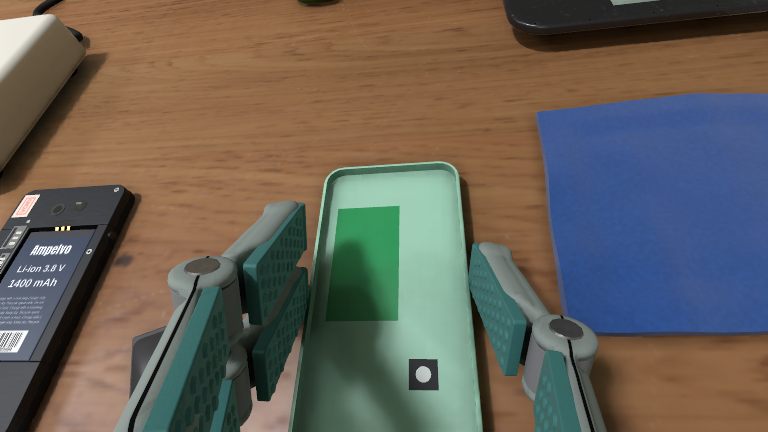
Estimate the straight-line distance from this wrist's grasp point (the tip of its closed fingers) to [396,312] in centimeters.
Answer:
2.1

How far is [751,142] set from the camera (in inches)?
6.67

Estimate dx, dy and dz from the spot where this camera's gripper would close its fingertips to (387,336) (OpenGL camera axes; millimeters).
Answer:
(0, -22, -12)

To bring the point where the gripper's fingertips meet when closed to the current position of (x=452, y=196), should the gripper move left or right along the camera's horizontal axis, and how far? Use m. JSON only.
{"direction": "right", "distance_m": 0.029}

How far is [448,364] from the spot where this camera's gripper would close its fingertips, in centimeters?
3.6

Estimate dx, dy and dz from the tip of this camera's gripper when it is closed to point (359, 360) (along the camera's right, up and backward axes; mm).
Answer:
(-10, -29, -8)

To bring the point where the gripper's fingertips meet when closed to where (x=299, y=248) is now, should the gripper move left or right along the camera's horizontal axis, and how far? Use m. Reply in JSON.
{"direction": "left", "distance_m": 0.031}

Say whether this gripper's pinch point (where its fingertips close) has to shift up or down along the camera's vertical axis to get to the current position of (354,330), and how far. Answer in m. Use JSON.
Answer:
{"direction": "down", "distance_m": 0.020}

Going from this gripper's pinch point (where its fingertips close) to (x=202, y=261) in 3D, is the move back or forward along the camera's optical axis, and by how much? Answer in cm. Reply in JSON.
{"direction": "back", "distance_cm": 3.9}

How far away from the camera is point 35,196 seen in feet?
0.676

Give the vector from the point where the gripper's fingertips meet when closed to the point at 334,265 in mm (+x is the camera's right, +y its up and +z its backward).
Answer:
(-22, 2, -31)

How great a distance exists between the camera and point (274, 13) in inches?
11.57

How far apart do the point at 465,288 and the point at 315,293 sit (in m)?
0.059

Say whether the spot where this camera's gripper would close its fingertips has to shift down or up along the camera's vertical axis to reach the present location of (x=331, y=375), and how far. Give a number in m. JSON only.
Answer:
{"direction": "down", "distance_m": 0.034}

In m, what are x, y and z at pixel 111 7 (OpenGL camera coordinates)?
(-0.237, 0.182, -0.338)

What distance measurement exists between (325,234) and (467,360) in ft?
0.256

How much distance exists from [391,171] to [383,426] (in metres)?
0.107

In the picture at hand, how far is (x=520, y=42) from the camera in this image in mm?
235

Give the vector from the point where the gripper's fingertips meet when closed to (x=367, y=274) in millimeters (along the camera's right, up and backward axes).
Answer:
(-8, -1, -26)

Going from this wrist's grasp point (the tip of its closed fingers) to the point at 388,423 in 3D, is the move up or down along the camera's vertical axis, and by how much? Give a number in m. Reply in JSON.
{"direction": "down", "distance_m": 0.045}
